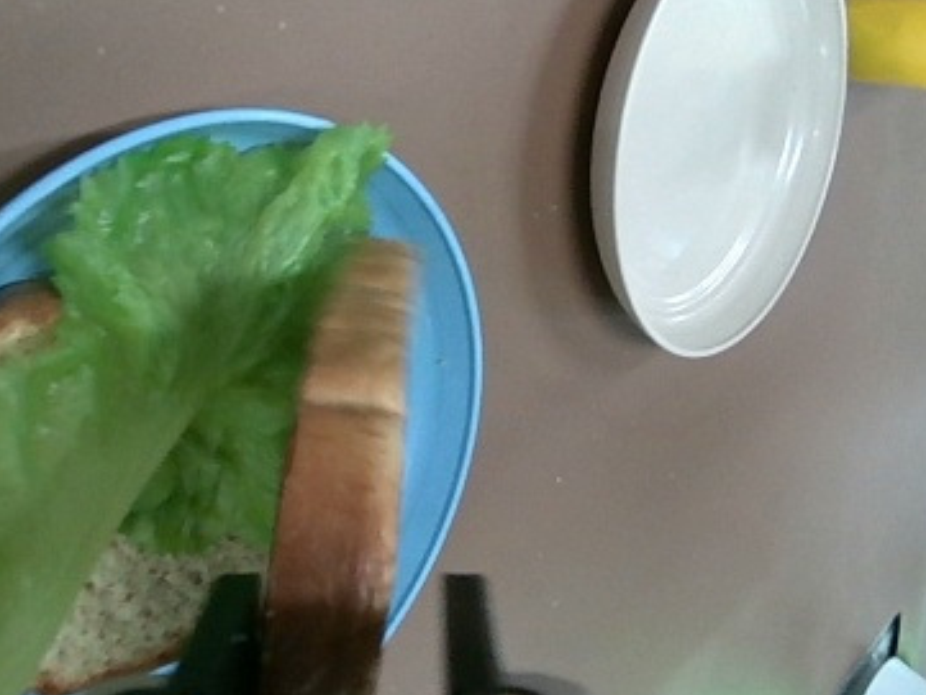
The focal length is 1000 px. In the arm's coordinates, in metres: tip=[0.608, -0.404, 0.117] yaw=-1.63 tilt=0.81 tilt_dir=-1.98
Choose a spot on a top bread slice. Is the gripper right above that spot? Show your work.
Top bread slice: pixel (345, 475)
Where the gripper would land: (135, 474)
Offset right in the image ≈ 0.001 m
Offset up in the image ≈ 0.027 m
Image right, in the arm's axes = (cos(yaw), sin(yaw)) = (cos(-1.63), sin(-1.63)) = (-0.059, -0.998)
Image up, in the arm's axes = (-sin(yaw), cos(yaw)) = (0.998, -0.059)
Move = offset right · image right + offset up · image up = 0.001 · (-0.059, -0.998) + 0.027 · (0.998, -0.059) = (0.027, -0.003) m
Goal = tip + move = (0.608, -0.404) + (0.027, -0.003) = (0.635, -0.407) m
Distance to move = √(0.027² + (-0.003)²) = 0.027 m
Lined up (within 0.02 m)? 0.027 ≥ 0.02, so no
